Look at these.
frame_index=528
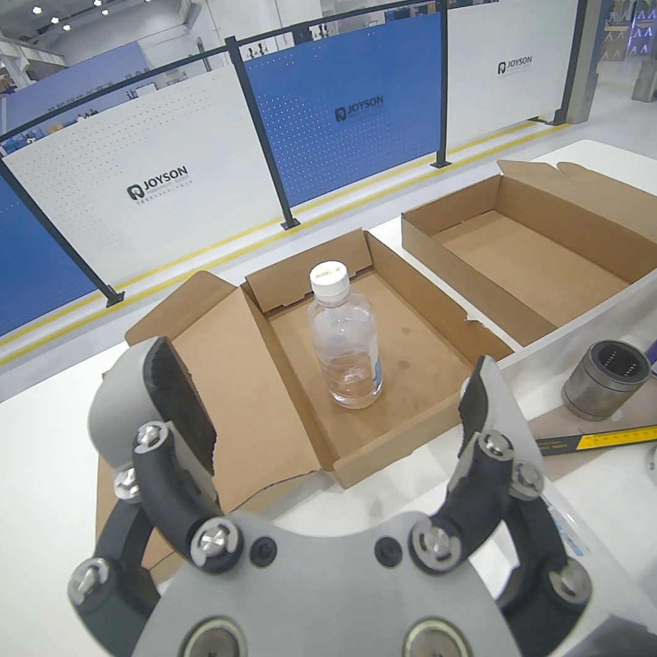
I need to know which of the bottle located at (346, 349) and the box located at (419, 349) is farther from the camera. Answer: the box
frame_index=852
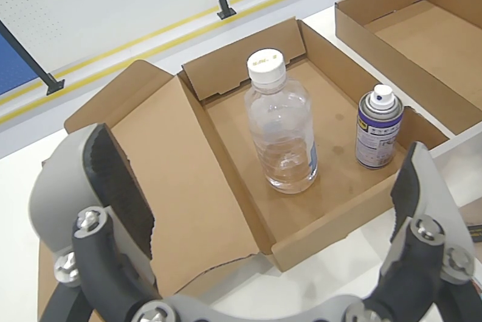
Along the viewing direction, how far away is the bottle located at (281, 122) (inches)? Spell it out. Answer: ten inches
